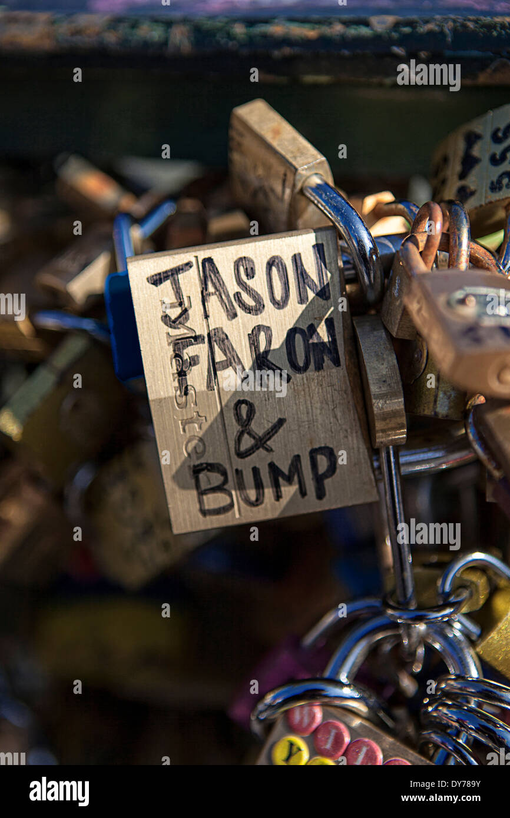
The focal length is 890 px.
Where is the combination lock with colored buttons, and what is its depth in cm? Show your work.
Location: (333, 740)
Edges: (270, 734), (429, 761)
Size in the image = √((429 − 270)² + (761 − 734)²) = 161 px
Actual size ≈ 3.1 cm
Depth = focal length × actual size ÷ size in the image = 890 × 3.1 ÷ 161 = 17.1 cm
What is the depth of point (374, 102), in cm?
22.1
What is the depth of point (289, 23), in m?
0.210
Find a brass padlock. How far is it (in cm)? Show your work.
Location: (245, 376)
Edges: (228, 243), (275, 516)
Size in the image = √((275 − 228)² + (516 − 243)²) = 277 px
Actual size ≈ 5.2 cm
Depth = focal length × actual size ÷ size in the image = 890 × 5.2 ÷ 277 = 16.7 cm
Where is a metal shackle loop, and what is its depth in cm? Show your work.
Location: (391, 631)
Edges: (337, 648), (470, 645)
Size in the image = √((470 − 337)² + (648 − 645)²) = 133 px
Actual size ≈ 2.6 cm
Depth = focal length × actual size ÷ size in the image = 890 × 2.6 ÷ 133 = 17.4 cm
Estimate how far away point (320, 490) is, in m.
0.172
